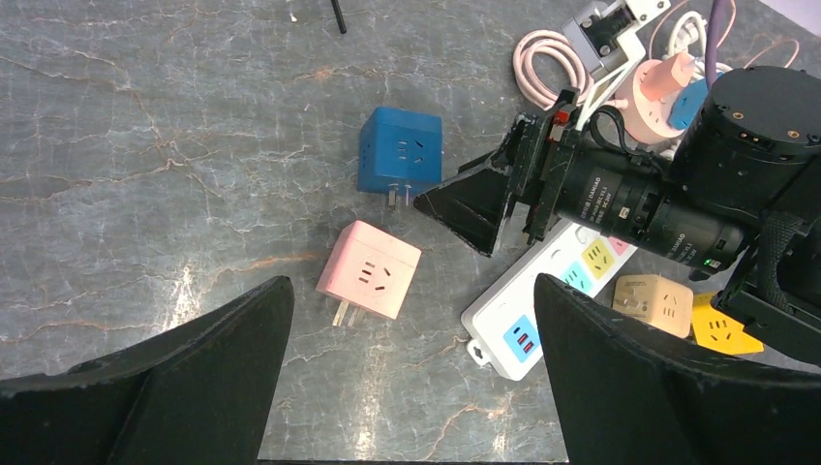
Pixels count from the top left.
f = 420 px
Which side should I shove the white power strip from, left or right, so it slides out of the frame across the closer side edge? -> left
Between the blue plug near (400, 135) and the white power strip, which would max() with key set to pixel x return, the white power strip or the blue plug? -> the white power strip
